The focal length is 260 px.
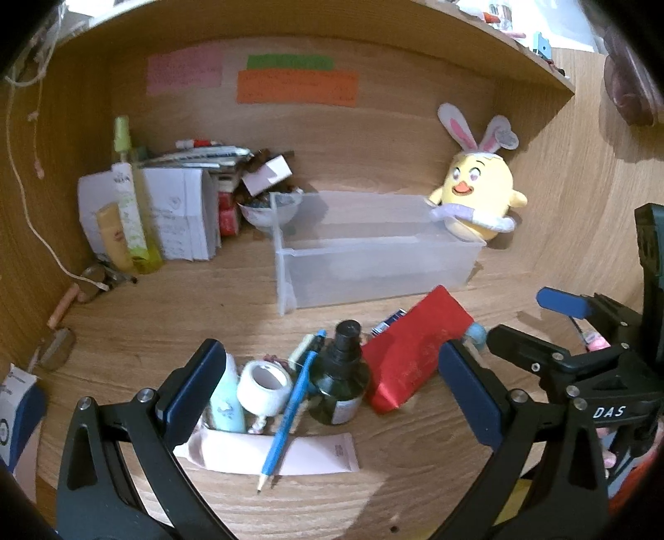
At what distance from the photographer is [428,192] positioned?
0.513 metres

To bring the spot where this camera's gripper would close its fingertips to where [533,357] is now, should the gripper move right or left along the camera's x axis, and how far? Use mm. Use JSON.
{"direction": "right", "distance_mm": 105}

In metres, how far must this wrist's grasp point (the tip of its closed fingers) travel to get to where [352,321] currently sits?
0.015

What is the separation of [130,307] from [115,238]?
10.3 cm

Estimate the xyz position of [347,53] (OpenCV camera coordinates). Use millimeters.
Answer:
(28, -373, 327)

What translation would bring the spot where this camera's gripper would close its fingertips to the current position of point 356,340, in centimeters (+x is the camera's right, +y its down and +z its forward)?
(1.4, 0.4, 0.3)

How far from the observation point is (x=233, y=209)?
14.01 inches

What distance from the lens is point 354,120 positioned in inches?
15.97

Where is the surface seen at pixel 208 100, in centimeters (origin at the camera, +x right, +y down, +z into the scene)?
(-21.3, -28.8, 33.1)

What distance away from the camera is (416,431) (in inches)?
6.49

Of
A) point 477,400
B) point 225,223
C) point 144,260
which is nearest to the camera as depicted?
point 477,400

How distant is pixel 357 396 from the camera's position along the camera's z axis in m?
0.145

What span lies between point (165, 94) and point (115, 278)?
12.74 inches

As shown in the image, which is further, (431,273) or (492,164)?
(492,164)

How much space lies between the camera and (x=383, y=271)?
269 millimetres

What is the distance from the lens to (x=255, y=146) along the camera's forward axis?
400 mm

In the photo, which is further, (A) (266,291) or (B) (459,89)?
(B) (459,89)

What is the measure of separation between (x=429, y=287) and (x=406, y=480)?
0.757 feet

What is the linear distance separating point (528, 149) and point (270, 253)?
0.515 m

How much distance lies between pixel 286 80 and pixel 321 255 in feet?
1.087

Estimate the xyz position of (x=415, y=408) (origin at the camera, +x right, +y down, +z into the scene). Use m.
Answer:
(0.070, 0.118, 0.182)

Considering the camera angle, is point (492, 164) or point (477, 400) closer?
point (477, 400)

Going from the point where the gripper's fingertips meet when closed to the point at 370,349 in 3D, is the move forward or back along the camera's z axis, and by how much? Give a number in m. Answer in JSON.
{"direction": "forward", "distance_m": 0.055}

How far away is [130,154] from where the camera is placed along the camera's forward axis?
0.704ft

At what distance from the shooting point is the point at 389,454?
14.9cm

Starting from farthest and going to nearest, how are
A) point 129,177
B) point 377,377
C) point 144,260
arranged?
point 144,260 → point 129,177 → point 377,377

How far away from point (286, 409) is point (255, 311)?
0.123 m
